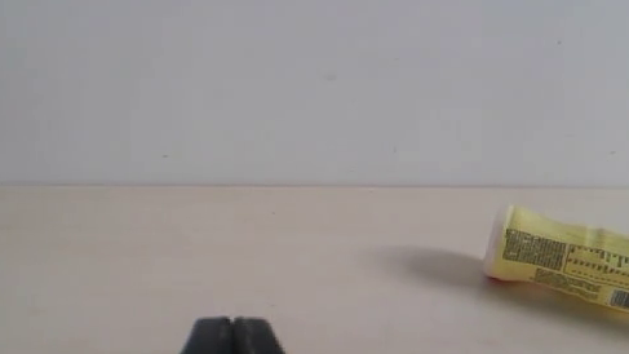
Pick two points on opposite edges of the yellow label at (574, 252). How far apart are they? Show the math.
Actual span ≈ 5.4 cm
Edge pixels: (565, 291), (581, 226)
Apparent span = √((581 − 565)² + (291 − 226)²) = 67 px
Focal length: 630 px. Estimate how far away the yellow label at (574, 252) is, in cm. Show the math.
Distance from the camera = focal length × actual span ÷ apparent span = 630 × 5.4 ÷ 67 = 50.8 cm
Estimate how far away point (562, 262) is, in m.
0.515
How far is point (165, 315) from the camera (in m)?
0.494
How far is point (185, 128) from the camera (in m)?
0.690
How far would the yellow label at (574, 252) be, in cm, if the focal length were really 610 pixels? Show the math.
Distance from the camera = focal length × actual span ÷ apparent span = 610 × 5.4 ÷ 67 = 49.2 cm
